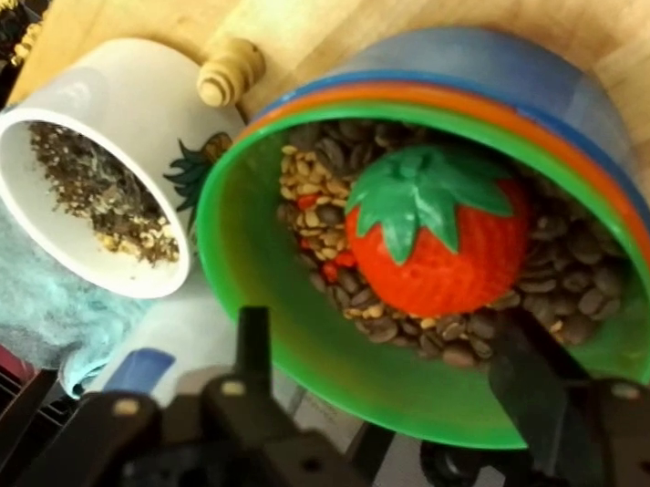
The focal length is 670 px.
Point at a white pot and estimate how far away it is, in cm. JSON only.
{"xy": [124, 98], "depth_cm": 20.9}
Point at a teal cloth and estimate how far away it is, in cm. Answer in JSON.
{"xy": [59, 322], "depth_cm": 38.1}
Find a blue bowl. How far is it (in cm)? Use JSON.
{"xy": [477, 59], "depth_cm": 15.0}
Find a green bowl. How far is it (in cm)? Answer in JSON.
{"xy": [420, 397], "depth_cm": 21.6}
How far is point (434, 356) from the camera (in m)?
0.222
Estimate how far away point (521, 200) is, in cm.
15.8
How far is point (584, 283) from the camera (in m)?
0.173
